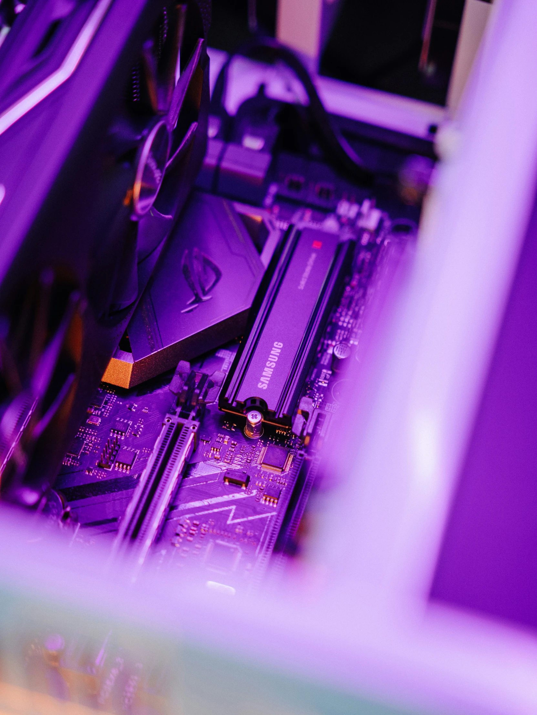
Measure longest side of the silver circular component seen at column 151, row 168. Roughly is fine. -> Around 0.04 m.
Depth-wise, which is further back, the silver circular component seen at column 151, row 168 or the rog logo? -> The rog logo.
